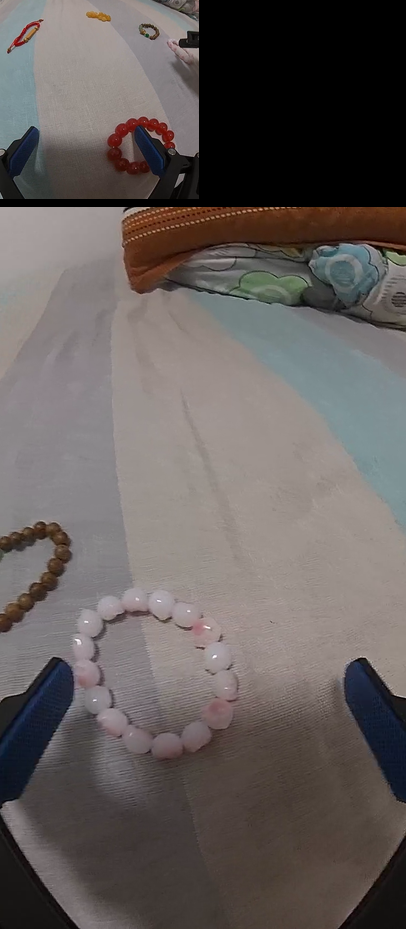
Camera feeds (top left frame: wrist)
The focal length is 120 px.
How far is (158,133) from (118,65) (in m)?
0.102

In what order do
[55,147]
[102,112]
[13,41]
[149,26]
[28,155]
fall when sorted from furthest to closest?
1. [149,26]
2. [13,41]
3. [102,112]
4. [55,147]
5. [28,155]

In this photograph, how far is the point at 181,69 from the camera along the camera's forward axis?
18.1 centimetres

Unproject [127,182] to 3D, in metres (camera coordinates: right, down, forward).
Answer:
(0.031, 0.083, 0.097)

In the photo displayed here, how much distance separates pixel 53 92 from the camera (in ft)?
0.419

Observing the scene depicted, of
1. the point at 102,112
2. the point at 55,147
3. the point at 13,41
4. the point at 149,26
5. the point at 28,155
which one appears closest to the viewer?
the point at 28,155

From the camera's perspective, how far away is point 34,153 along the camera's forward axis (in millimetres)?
97

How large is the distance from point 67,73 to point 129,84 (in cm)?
8.0

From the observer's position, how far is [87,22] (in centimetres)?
20.4

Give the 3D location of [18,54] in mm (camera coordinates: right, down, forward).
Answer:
(-124, -70, 144)

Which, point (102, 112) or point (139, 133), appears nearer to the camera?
point (139, 133)

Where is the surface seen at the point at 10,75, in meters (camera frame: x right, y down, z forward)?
(-0.122, -0.032, 0.128)

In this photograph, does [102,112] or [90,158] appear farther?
[102,112]

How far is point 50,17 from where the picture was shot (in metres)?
0.212

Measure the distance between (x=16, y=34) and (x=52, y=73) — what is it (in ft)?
0.486

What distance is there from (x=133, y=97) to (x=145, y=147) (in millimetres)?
65

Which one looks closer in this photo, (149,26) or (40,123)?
(40,123)

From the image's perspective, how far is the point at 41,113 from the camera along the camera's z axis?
11.5 cm

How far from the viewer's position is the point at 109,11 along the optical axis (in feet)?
0.834

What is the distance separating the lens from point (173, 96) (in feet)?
0.491

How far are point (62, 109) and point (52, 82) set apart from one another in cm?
3.7

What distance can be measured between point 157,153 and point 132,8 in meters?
0.413

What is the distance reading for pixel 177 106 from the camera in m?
0.144
